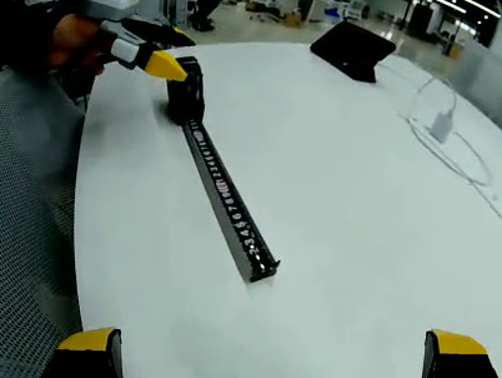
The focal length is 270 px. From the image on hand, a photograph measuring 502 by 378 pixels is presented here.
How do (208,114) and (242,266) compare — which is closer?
(242,266)

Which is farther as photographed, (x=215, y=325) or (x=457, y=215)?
(x=457, y=215)

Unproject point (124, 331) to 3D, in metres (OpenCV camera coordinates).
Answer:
(-0.104, 0.110, 0.172)

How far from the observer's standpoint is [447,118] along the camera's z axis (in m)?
0.39

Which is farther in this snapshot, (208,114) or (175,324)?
(208,114)

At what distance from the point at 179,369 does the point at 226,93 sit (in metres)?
0.41

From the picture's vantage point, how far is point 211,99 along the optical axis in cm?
41.6

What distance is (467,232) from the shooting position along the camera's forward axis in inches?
10.78

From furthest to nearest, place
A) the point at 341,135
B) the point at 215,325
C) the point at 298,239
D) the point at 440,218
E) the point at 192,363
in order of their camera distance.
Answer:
the point at 341,135, the point at 440,218, the point at 298,239, the point at 215,325, the point at 192,363

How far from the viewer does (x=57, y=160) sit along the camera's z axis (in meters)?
0.29

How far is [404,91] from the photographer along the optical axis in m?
0.57

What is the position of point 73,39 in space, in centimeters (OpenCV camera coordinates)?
(-21.9, -18.2, 22.8)

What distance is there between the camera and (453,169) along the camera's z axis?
0.37 m

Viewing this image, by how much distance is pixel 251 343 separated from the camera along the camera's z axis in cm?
17.8

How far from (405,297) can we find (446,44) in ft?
20.93

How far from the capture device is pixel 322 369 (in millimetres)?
165

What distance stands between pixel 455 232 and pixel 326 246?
19.9 cm

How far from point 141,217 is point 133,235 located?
23mm

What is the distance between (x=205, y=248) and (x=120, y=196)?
116 millimetres

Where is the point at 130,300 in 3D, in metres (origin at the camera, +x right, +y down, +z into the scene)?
(-0.102, 0.090, 0.191)

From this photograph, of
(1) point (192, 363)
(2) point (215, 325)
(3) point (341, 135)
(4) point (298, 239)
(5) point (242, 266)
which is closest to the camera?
(1) point (192, 363)

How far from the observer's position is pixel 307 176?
0.31m

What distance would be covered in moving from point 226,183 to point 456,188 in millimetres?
361
